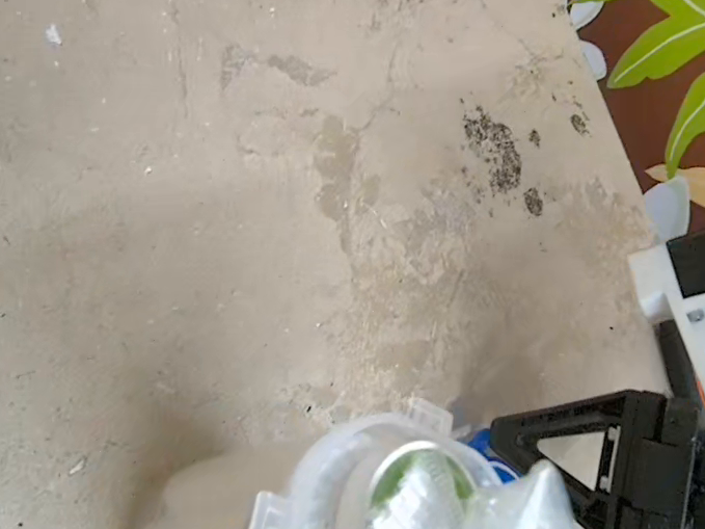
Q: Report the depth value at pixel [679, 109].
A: ~23.4 in.
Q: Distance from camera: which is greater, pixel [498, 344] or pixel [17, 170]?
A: Pixel [498, 344].
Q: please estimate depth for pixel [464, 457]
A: ~7.4 in.
